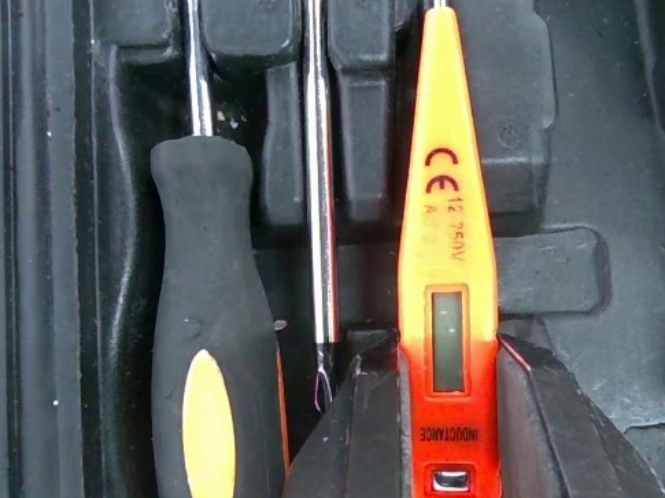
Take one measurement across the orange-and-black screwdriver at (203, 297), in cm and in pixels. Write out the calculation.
Real size ≈ 1.8 cm
Endpoints: (159, 301), (265, 293)
Size in the image = √((265 - 159)² + (301 - 293)²) = 106 px
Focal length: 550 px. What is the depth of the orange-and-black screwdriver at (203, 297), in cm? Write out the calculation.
Depth = focal length × real size / size in the image = 550 × 1.8 / 106 = 9.3 cm
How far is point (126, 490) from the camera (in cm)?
9.5
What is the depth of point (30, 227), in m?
0.090
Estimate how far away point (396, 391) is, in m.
0.078
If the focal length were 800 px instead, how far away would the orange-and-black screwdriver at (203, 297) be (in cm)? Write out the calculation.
Depth = focal length × real size / size in the image = 800 × 1.8 / 106 = 13.6 cm
